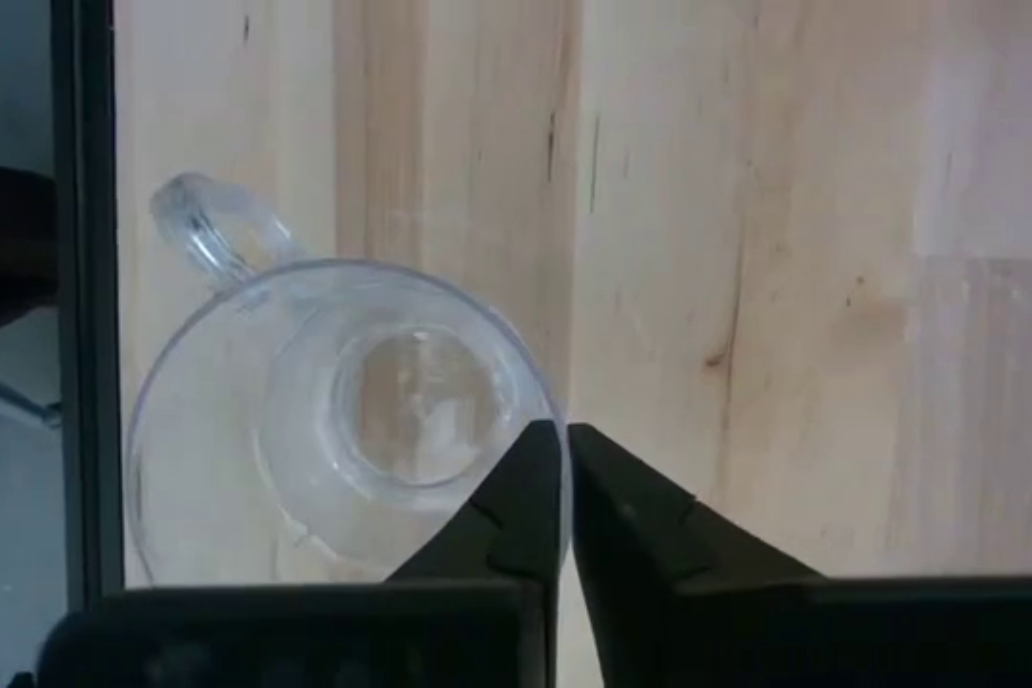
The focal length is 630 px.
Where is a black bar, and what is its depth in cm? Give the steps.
Pixel: (85, 107)
Endpoints: (60, 305), (115, 303)
Apparent span = sqrt((115 - 60)**2 + (305 - 303)**2) = 55 px
True span ~ 1.7 cm
Distance = focal length * true span / apparent span = 630 * 1.7 / 55 = 19.5 cm
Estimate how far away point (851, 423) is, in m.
0.172
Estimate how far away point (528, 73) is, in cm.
17.4
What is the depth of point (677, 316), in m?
0.175
